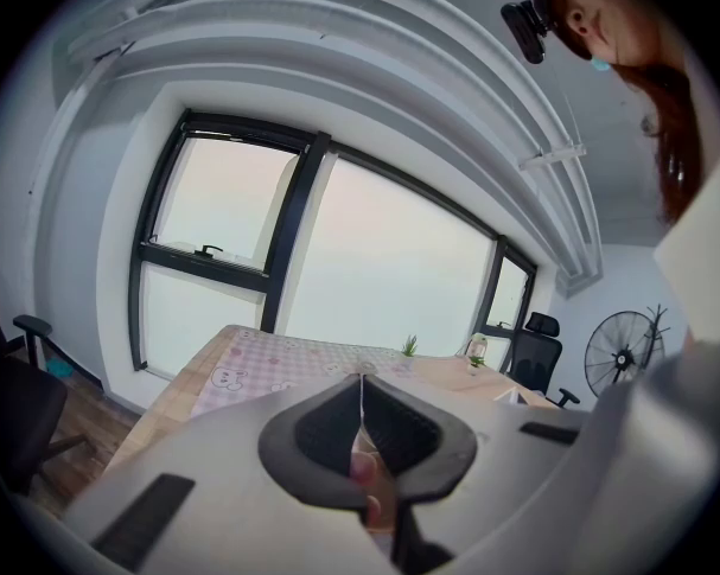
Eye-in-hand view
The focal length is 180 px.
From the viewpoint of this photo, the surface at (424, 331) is 133.6 centimeters away.
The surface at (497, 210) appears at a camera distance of 104.5 centimeters.
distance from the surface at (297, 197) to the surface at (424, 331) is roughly 126.0 centimeters
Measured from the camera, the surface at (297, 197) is 84.2 centimeters away.
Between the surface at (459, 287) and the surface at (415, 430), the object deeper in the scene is the surface at (459, 287).
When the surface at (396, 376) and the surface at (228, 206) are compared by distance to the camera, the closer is the surface at (396, 376).
